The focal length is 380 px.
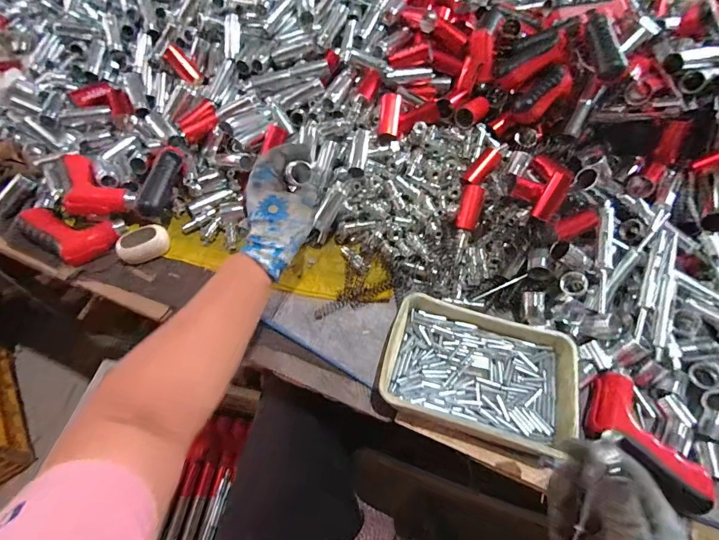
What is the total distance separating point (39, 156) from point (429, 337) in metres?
0.639

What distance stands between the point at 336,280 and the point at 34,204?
44.9 cm

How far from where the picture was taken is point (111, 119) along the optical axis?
1.973 feet

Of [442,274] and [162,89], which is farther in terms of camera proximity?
[162,89]

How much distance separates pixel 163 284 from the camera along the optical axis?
1.655 ft

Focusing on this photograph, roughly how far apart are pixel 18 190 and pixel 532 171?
0.741 meters

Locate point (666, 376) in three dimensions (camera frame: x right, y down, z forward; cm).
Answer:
(34.7, 12.0, 43.5)

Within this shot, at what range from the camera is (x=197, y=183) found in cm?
56.0

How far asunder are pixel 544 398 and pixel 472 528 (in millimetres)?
580

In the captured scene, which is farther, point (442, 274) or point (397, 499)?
point (397, 499)

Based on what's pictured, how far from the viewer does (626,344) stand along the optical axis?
43.8 cm

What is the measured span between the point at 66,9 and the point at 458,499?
1.248 metres

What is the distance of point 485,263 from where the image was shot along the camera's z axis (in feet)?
1.728

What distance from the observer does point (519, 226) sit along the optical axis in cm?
53.3

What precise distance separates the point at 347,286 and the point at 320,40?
1.320ft

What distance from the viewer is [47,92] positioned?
0.607 metres

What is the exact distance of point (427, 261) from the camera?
1.686 ft

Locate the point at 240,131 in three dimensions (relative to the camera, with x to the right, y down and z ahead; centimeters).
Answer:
(-17.3, -20.2, 55.9)

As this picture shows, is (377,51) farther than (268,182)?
Yes

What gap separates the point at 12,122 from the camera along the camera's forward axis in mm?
611

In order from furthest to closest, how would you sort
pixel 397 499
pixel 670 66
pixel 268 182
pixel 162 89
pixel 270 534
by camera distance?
pixel 397 499, pixel 162 89, pixel 670 66, pixel 270 534, pixel 268 182

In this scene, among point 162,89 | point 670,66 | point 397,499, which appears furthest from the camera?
point 397,499

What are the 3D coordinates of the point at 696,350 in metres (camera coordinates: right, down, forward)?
(0.377, 0.090, 0.430)
